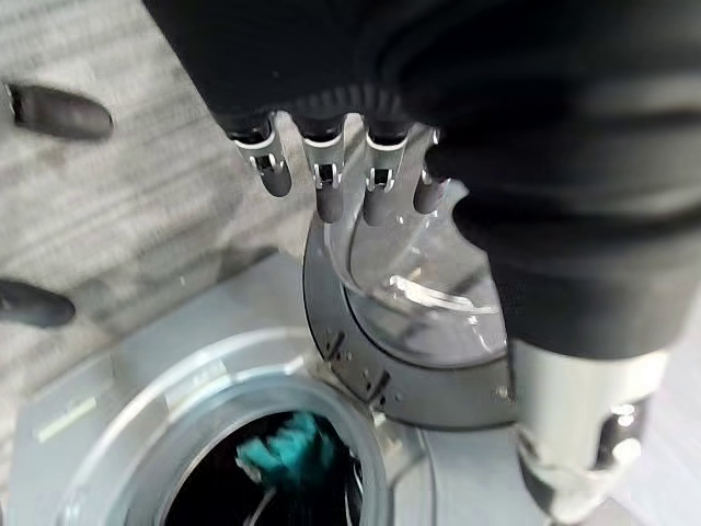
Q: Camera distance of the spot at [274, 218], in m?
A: About 0.675 meters.
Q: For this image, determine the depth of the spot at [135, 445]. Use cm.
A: About 44.1 centimeters.
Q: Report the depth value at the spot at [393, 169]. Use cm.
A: About 15.0 centimeters.
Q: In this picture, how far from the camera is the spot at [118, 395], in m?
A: About 0.491 meters.
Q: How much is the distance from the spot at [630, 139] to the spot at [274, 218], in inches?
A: About 26.5 inches.
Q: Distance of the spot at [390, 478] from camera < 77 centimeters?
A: Yes.
